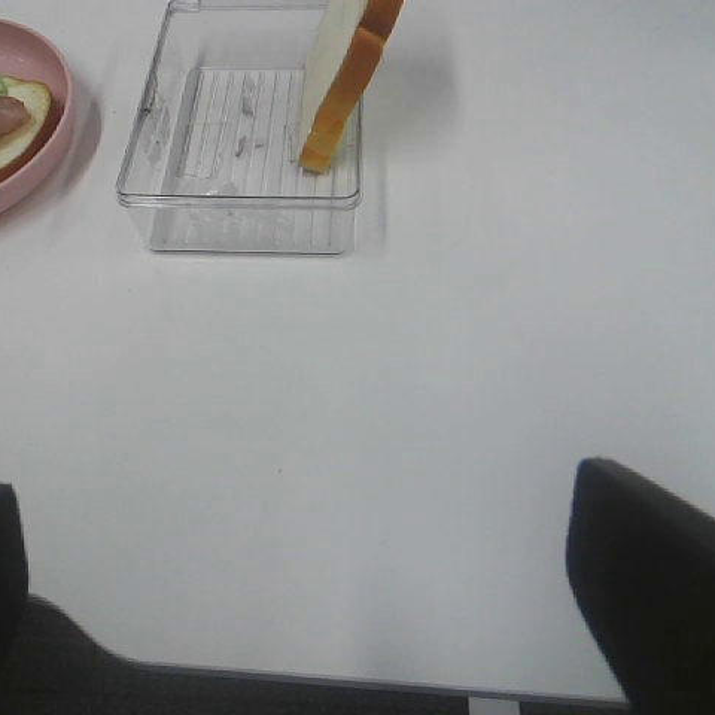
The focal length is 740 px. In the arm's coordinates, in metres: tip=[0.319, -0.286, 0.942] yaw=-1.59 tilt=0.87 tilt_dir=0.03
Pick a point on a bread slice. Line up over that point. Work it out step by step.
Bread slice: pixel (353, 30)
Spot straight below the gripper: (300, 656)
Gap right in the image ~ 0.032 m
Gap up in the image ~ 0.290 m
Image right, in the arm's axes = (cos(yaw), sin(yaw)) = (cos(-1.59), sin(-1.59)) = (-0.019, -1.000)
Image up, in the arm's axes = (-sin(yaw), cos(yaw)) = (1.000, -0.019)
Move = gap right * image right + gap up * image up = 0.032 * (-0.019, -1.000) + 0.290 * (1.000, -0.019) = (0.289, -0.038) m
Goal = tip + move = (0.319, -0.286) + (0.289, -0.038) = (0.608, -0.324) m
Length of the move = sqrt(0.289**2 + (-0.038)**2) = 0.291 m
Lined up before the move (within 0.02 m)? 0.291 >= 0.02, so no
